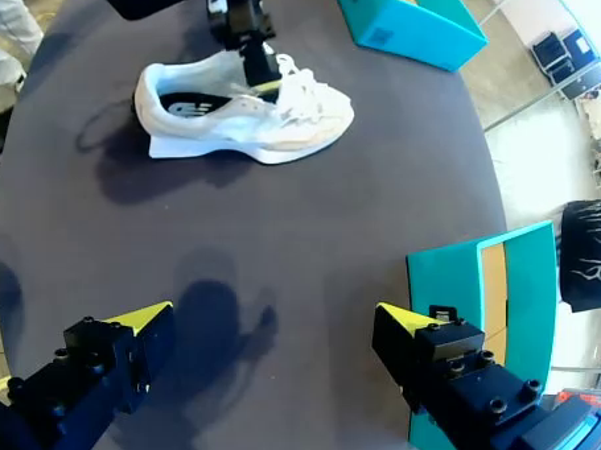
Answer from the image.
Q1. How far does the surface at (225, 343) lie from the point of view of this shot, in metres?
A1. roughly 0.316 m

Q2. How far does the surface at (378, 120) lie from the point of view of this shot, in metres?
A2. roughly 0.438 m

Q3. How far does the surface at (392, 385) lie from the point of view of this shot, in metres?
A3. roughly 0.376 m

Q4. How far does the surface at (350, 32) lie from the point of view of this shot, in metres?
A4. roughly 0.465 m

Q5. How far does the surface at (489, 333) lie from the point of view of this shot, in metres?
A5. roughly 0.451 m

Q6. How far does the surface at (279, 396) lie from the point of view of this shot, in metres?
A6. roughly 0.324 m

